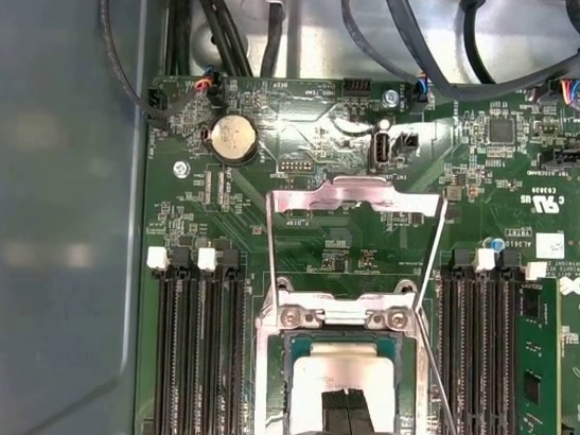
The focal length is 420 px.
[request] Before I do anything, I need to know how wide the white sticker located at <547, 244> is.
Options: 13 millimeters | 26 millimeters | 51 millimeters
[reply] 13 millimeters
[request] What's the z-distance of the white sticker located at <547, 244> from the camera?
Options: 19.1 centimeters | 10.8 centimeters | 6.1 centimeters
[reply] 19.1 centimeters
